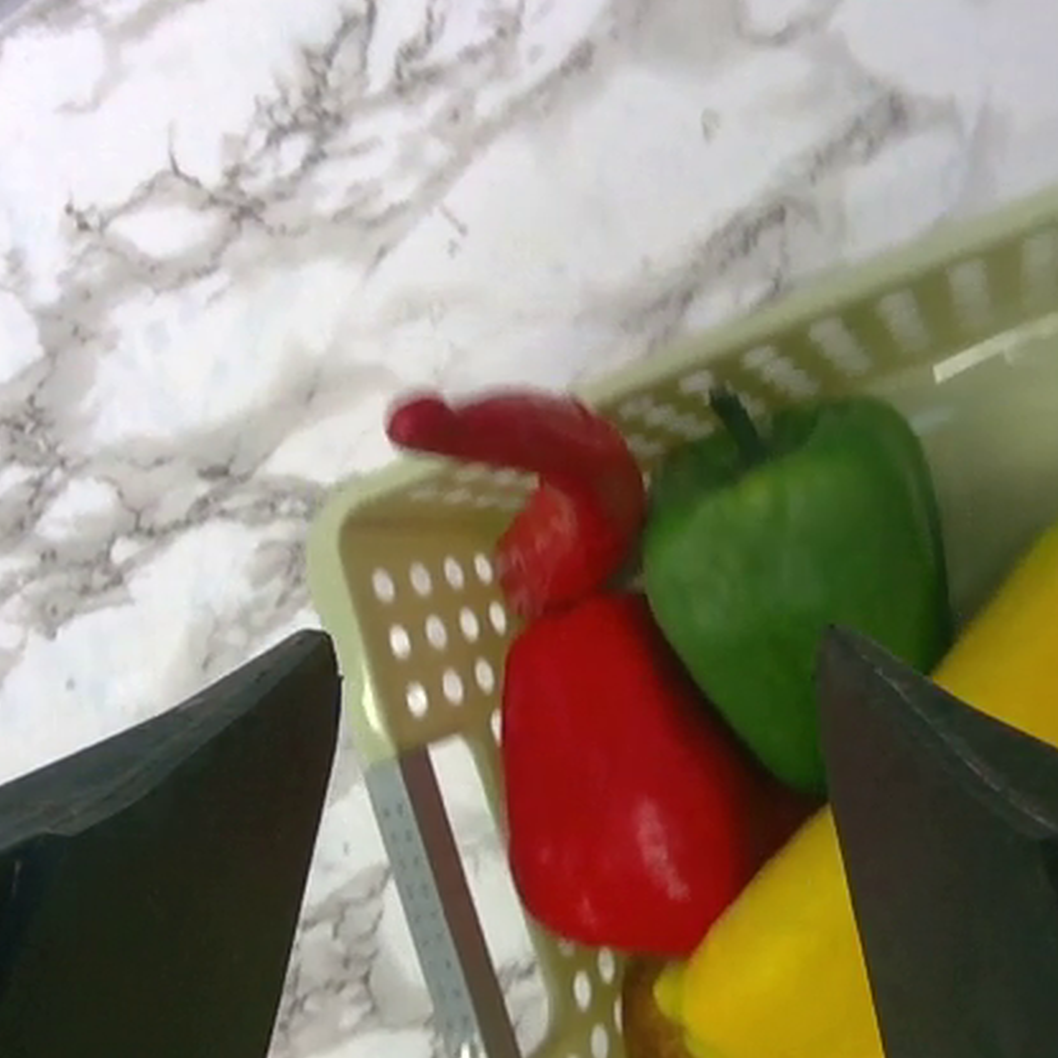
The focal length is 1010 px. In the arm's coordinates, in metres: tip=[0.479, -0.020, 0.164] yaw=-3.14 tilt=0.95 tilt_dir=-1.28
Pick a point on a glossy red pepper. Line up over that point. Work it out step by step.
Glossy red pepper: at (643, 817)
Spot straight below the gripper: (719, 612)
Error right in the image ≈ -0.019 m
Error up in the image ≈ -0.047 m
Image right, in the arm's axes = (cos(yaw), sin(yaw)) = (cos(-3.14), sin(-3.14)) = (-1.000, -0.002)
Image up, in the arm's axes = (-sin(yaw), cos(yaw)) = (0.002, -1.000)
Move = error right * image right + error up * image up = -0.019 * (-1.000, -0.002) + (-0.047) * (0.002, -1.000) = (0.019, 0.047) m
Goal = tip + move = (0.479, -0.020) + (0.019, 0.047) = (0.498, 0.027) m
Distance to move = sqrt(0.019^2 + 0.047^2) = 0.051 m
Lined up to begin with (within 0.02 m)? 0.051 >= 0.02, so no
